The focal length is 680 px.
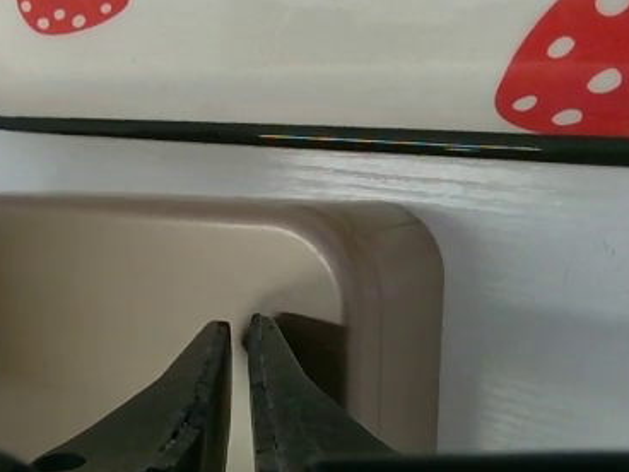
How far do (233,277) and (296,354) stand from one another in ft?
0.08

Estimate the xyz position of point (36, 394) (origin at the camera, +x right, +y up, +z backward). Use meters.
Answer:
(-0.079, -0.045, -0.186)

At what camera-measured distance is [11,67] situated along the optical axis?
0.27m

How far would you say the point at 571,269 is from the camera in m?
0.19

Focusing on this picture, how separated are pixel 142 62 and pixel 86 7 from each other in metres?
0.04

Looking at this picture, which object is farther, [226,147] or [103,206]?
[226,147]

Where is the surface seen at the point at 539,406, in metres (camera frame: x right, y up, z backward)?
(0.062, -0.048, -0.192)

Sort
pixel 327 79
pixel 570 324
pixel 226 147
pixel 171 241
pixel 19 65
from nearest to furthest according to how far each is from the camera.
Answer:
1. pixel 171 241
2. pixel 570 324
3. pixel 327 79
4. pixel 226 147
5. pixel 19 65

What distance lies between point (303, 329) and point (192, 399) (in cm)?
4.7

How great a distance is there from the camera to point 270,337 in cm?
13.3

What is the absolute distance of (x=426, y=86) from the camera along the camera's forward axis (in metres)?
0.20

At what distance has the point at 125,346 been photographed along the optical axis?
0.561ft

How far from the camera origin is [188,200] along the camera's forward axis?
172mm

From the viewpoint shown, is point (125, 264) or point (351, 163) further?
point (351, 163)

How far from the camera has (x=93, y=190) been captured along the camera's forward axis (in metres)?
0.26

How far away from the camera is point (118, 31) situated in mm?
242

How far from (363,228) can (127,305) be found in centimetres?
6.3

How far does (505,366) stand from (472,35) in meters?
0.09

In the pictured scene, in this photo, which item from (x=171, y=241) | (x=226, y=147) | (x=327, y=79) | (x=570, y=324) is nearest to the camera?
(x=171, y=241)

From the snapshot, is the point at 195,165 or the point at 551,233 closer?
the point at 551,233

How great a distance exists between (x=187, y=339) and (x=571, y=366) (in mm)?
104

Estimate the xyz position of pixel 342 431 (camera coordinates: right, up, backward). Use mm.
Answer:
(4, -26, -89)

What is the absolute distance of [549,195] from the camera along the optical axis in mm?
187
